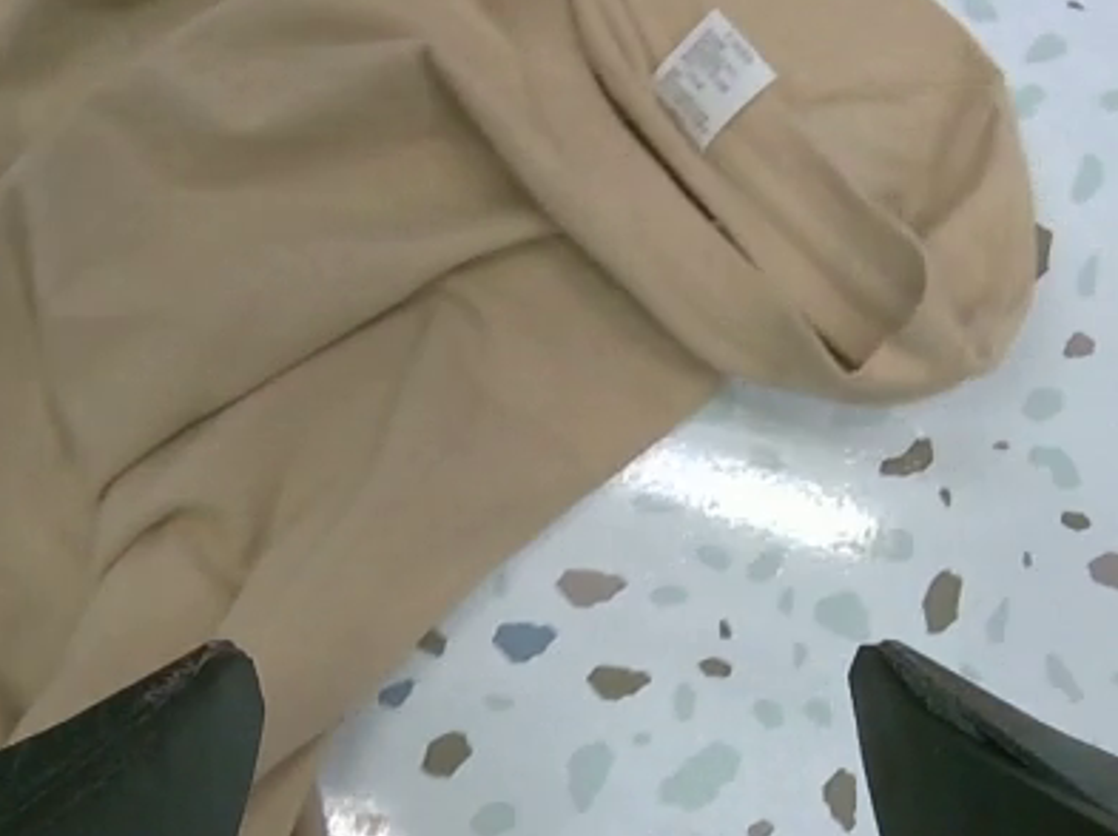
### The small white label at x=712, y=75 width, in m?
About 0.030 m

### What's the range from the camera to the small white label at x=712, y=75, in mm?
About 340 mm

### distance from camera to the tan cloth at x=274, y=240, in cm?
About 32.9 cm

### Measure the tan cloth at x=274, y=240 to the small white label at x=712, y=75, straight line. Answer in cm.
About 14.1 cm

